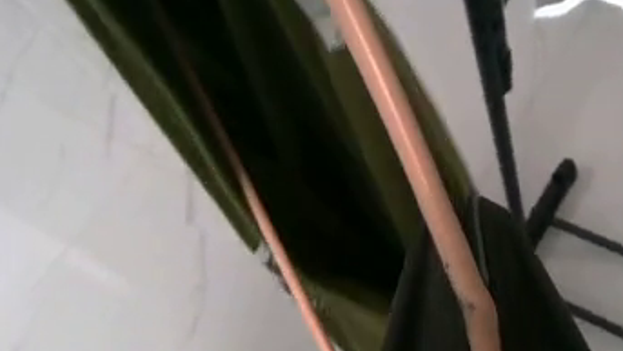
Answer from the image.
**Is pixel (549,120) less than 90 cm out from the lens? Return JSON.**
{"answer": false}

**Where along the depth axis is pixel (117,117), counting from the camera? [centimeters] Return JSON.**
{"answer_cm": 161.8}

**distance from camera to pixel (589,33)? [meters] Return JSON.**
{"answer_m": 1.270}

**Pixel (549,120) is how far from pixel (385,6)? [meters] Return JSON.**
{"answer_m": 0.557}

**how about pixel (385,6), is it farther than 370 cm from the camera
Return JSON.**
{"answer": false}

